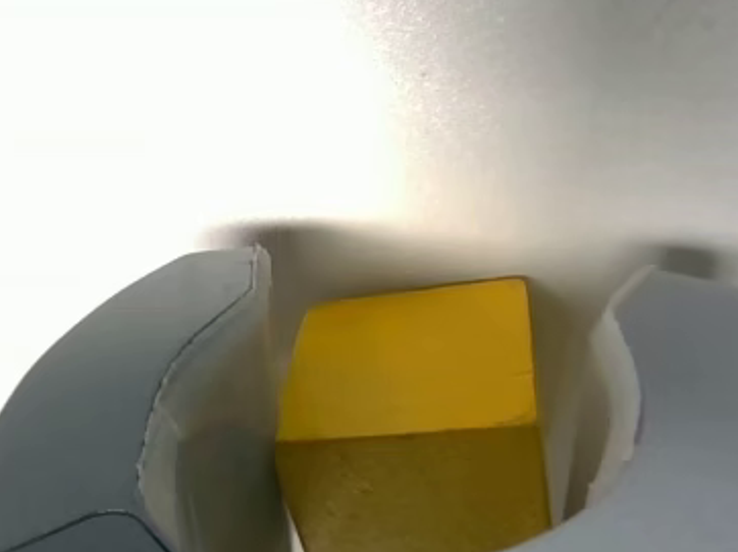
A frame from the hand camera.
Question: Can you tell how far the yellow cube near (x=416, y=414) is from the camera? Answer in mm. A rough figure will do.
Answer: 118 millimetres

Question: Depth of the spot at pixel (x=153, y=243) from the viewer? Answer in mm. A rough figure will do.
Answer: 154 millimetres

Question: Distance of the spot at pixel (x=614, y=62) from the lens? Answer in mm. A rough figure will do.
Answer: 130 millimetres

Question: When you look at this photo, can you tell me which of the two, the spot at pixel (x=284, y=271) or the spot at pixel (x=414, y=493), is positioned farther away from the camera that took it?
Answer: the spot at pixel (x=284, y=271)

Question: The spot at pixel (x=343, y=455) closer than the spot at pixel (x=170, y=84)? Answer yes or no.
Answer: yes

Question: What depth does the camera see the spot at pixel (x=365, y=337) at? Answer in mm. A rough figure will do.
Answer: 137 millimetres

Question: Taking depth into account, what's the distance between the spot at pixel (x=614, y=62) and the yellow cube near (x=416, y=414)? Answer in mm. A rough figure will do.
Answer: 62 millimetres

